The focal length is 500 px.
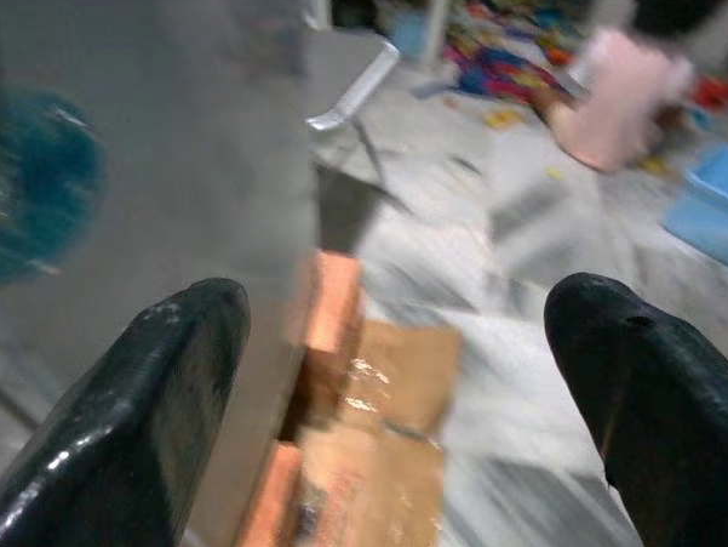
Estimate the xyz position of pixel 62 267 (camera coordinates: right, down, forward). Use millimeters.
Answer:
(-129, -3, 211)

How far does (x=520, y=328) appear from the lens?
1.021 meters

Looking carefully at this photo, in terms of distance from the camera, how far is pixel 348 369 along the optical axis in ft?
2.897

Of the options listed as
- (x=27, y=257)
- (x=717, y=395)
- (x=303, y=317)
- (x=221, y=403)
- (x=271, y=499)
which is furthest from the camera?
(x=303, y=317)

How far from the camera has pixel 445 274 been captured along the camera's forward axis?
1.105 meters

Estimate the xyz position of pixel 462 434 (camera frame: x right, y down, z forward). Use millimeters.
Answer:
(173, 283, 862)

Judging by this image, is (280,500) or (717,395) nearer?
(717,395)

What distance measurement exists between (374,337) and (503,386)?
26.1cm

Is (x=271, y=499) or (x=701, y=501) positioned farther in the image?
(x=271, y=499)

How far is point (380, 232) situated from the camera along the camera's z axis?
118.2 centimetres

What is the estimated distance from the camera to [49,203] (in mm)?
196

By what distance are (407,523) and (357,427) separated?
0.170 metres

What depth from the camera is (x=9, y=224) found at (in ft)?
0.593

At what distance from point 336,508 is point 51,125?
711 mm

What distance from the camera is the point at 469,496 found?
79.5 centimetres

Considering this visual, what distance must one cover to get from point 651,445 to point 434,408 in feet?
2.734

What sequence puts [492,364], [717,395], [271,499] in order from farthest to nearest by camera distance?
1. [492,364]
2. [271,499]
3. [717,395]

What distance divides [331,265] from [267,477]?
1.194 ft

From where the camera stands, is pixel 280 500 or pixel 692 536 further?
pixel 280 500

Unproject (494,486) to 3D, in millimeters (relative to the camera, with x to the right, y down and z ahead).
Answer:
(216, 352, 808)

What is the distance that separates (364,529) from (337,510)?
0.049m

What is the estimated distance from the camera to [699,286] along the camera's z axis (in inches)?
45.02

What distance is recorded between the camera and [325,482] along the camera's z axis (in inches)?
30.86
